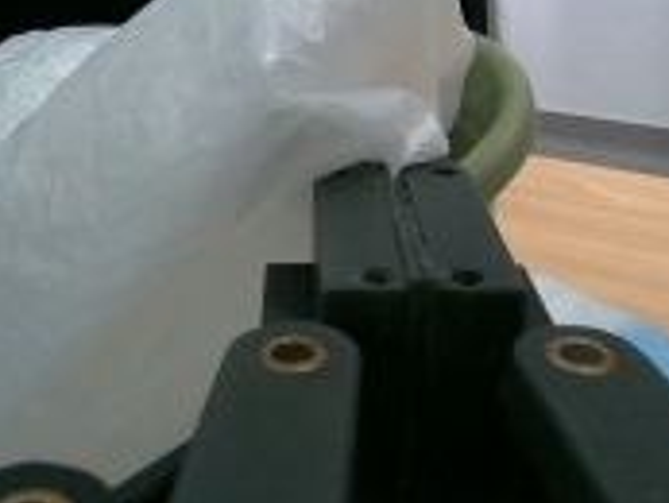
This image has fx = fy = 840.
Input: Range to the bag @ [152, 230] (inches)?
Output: 5.0 in
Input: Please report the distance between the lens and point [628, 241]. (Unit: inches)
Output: 20.7 in
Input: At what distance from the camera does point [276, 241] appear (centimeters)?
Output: 12.9 cm
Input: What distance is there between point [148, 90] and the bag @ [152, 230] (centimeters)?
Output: 2.3 cm
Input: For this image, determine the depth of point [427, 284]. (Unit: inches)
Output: 3.2 in
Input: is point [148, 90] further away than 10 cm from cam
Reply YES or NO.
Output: YES
